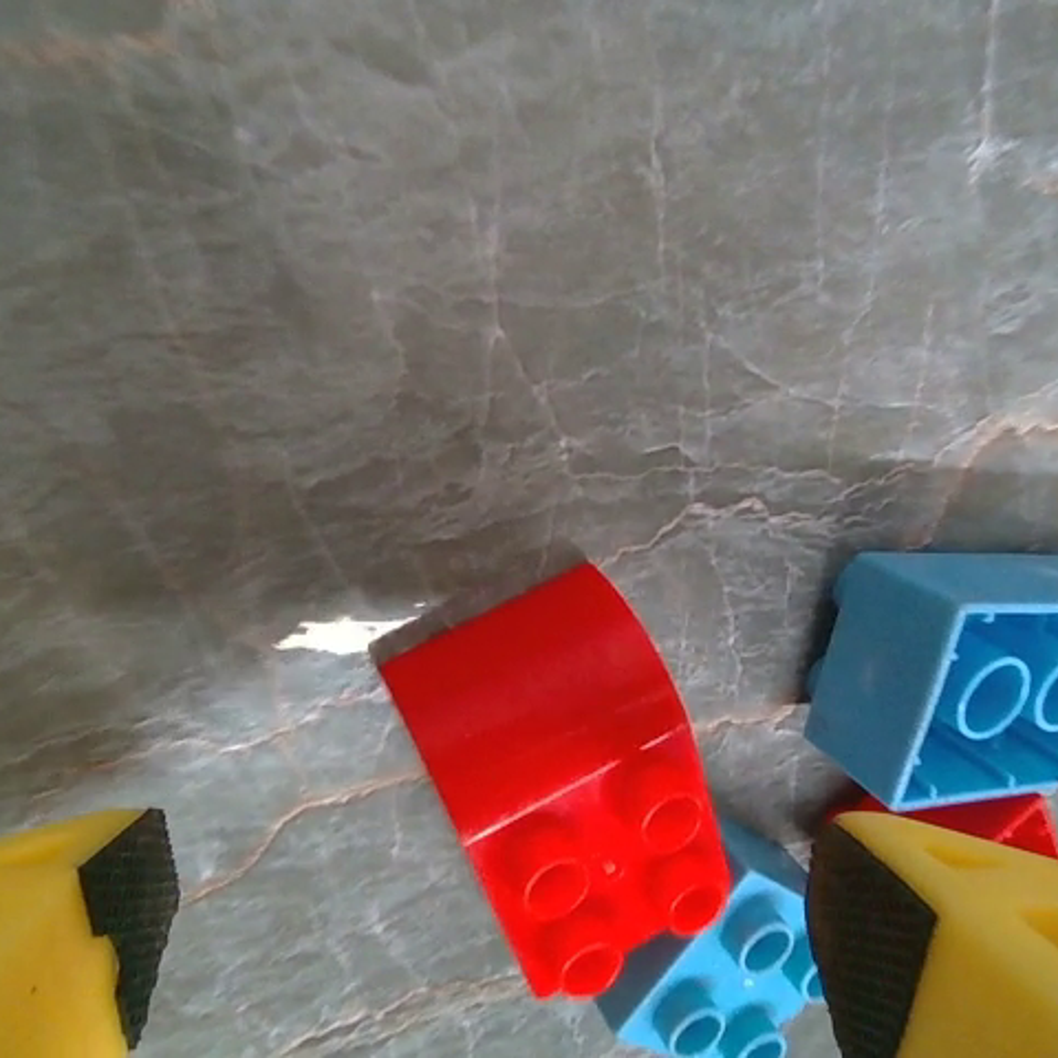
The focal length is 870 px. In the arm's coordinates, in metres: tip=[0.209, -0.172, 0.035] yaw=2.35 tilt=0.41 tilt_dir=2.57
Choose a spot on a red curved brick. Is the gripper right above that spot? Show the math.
Red curved brick: pixel (558, 761)
Where the gripper would land: (461, 800)
Error right in the picture ~ 0.012 m
Error up in the picture ~ 0.004 m
Picture right, in the arm's axes = (cos(yaw), sin(yaw)) = (cos(2.35), sin(2.35)) = (-0.703, 0.711)
Picture up, in the arm's axes = (-sin(yaw), cos(yaw)) = (-0.711, -0.703)
Move = error right * picture right + error up * picture up = 0.012 * (-0.703, 0.711) + 0.004 * (-0.711, -0.703) = (-0.011, 0.006) m
New position = tip + move = (0.209, -0.172) + (-0.011, 0.006) = (0.198, -0.166) m
Distance to move = sqrt((-0.011)**2 + 0.006**2) = 0.013 m
Lined up (within 0.02 m)? 0.013 < 0.02, so yes
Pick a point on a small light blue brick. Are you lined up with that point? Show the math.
Small light blue brick: pixel (724, 990)
Where the gripper would land: (461, 800)
Error right in the picture ~ 0.039 m
Error up in the picture ~ -0.044 m
Picture right, in the arm's axes = (cos(yaw), sin(yaw)) = (cos(2.35), sin(2.35)) = (-0.703, 0.711)
Picture up, in the arm's axes = (-sin(yaw), cos(yaw)) = (-0.711, -0.703)
Move = error right * picture right + error up * picture up = 0.039 * (-0.703, 0.711) + (-0.044) * (-0.711, -0.703) = (0.004, 0.059) m
New position = tip + move = (0.209, -0.172) + (0.004, 0.059) = (0.213, -0.113) m
Distance to move = sqrt(0.004**2 + 0.059**2) = 0.059 m
Lined up (within 0.02 m)? 0.059 >= 0.02, so no
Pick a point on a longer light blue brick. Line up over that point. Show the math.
Longer light blue brick: pixel (1012, 675)
Where the gripper would land: (461, 800)
Error right in the picture ~ 0.082 m
Error up in the picture ~ 0.001 m
Picture right, in the arm's axes = (cos(yaw), sin(yaw)) = (cos(2.35), sin(2.35)) = (-0.703, 0.711)
Picture up, in the arm's axes = (-sin(yaw), cos(yaw)) = (-0.711, -0.703)
Move = error right * picture right + error up * picture up = 0.082 * (-0.703, 0.711) + 0.001 * (-0.711, -0.703) = (-0.058, 0.058) m
New position = tip + move = (0.209, -0.172) + (-0.058, 0.058) = (0.151, -0.114) m
Distance to move = sqrt((-0.058)**2 + 0.058**2) = 0.082 m
Lined up before the move (within 0.02 m)? 0.082 >= 0.02, so no
